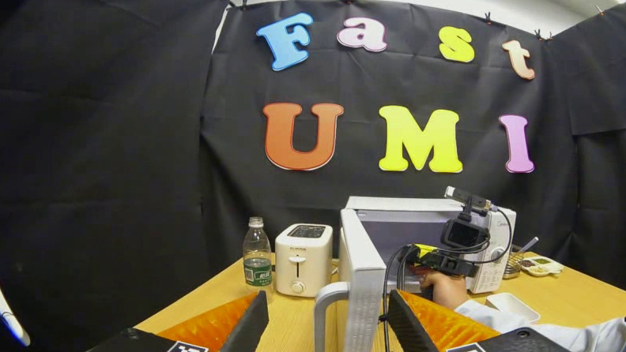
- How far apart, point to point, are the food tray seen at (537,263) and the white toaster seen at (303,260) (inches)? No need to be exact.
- About 30 in, straight-line.
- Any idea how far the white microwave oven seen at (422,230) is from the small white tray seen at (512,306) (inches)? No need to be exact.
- I'd say 12 in.
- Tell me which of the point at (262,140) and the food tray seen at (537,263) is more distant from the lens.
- The point at (262,140) is further away.
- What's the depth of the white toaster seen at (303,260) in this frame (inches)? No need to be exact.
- Maybe 20 in.
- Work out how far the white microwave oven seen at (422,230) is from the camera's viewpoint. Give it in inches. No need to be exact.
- The white microwave oven seen at (422,230) sits about 20 in away.
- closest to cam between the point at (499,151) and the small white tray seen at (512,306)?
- It's the small white tray seen at (512,306).
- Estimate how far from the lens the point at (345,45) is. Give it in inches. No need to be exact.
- The camera is 37 in from the point at (345,45).
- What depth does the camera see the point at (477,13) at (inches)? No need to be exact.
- Roughly 35 in.
